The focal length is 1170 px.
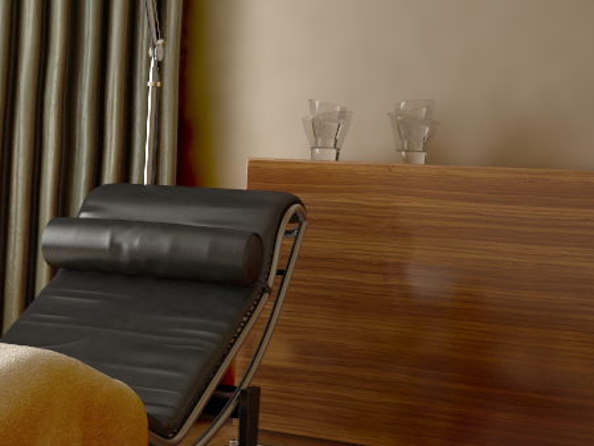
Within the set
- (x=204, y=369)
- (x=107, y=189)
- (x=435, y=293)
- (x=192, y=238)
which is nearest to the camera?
(x=204, y=369)

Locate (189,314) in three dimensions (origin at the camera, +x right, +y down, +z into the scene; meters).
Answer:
(-0.25, 0.21, 2.74)

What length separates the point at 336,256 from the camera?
11.3 ft

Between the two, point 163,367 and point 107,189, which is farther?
point 107,189

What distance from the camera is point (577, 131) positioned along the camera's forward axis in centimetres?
365

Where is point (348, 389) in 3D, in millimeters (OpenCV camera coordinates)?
(145, 481, 3434)

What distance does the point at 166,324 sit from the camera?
2713 millimetres

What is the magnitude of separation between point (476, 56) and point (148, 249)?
144 centimetres

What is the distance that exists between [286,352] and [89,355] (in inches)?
37.9

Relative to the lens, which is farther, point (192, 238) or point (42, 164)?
point (42, 164)

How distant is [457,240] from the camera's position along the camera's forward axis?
3.33 m

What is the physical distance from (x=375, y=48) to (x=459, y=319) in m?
1.01

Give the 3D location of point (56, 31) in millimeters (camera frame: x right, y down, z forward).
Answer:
(-776, -621, 3707)

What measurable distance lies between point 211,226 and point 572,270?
1.02 metres

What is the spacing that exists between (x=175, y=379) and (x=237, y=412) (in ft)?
0.81

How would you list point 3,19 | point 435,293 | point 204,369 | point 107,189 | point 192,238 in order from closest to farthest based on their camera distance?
point 204,369, point 192,238, point 107,189, point 435,293, point 3,19

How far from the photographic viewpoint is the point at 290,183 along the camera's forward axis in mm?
3492

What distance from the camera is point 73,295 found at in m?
2.87

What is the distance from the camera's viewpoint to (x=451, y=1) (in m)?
3.77

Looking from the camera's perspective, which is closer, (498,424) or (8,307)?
(498,424)

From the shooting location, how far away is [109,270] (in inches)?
113

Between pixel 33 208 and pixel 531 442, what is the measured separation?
5.60 feet

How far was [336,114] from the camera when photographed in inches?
140
